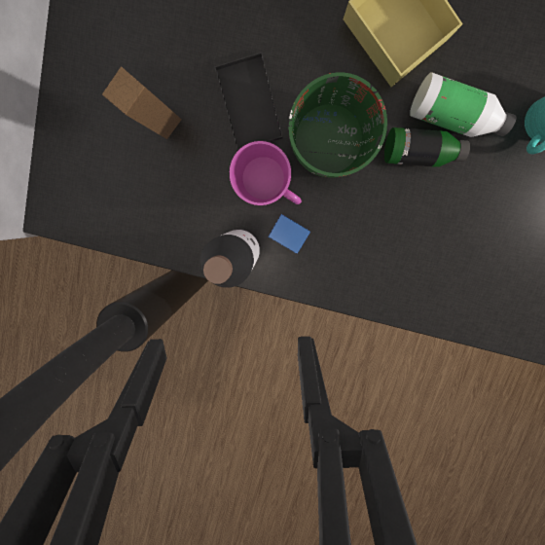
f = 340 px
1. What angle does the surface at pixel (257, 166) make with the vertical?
90 deg
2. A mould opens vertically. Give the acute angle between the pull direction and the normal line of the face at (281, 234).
0 deg
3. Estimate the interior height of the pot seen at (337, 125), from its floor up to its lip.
9 cm
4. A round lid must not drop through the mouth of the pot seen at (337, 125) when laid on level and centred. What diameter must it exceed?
12 cm
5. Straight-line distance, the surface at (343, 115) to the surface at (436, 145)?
14 cm
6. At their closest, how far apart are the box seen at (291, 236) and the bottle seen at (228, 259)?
2 cm
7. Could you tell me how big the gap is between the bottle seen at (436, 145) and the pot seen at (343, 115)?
3 cm
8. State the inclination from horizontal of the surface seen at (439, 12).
90 deg
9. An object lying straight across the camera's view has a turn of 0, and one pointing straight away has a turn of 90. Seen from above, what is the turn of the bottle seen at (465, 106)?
18 deg
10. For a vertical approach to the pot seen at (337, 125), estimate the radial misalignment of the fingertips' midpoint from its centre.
20 cm
